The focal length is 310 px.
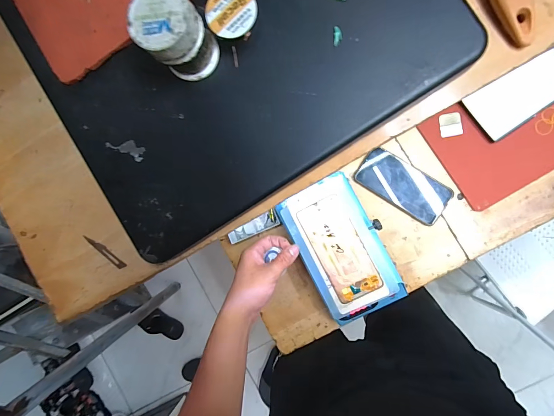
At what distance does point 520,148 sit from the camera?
53.7 centimetres

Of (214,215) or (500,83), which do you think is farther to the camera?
(500,83)

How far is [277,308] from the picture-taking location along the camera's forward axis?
0.627 metres

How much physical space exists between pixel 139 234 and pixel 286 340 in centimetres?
49.4

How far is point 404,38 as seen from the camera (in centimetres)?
18.3

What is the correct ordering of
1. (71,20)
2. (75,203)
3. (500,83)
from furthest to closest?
(500,83)
(75,203)
(71,20)

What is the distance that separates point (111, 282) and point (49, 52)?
0.165 m

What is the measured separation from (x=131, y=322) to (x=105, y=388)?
65.4cm

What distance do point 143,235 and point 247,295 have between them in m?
0.246

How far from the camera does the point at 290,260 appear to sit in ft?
1.536

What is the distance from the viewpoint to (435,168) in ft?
1.868

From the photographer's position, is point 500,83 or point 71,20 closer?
point 71,20

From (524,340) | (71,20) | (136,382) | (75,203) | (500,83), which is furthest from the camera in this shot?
(136,382)

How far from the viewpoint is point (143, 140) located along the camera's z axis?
8.24 inches

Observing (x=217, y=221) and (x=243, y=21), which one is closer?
(x=243, y=21)

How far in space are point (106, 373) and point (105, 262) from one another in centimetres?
155.6

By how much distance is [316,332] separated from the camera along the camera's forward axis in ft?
2.026

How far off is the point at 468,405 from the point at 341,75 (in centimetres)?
39.0

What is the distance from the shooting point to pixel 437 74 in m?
0.182

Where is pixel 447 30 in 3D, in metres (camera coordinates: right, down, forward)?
(0.100, -0.104, 0.180)

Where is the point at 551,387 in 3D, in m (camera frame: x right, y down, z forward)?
(1.032, 0.672, 1.188)

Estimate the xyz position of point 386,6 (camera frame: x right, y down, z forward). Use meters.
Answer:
(0.066, -0.121, 0.183)

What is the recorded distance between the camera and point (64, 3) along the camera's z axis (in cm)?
20.4
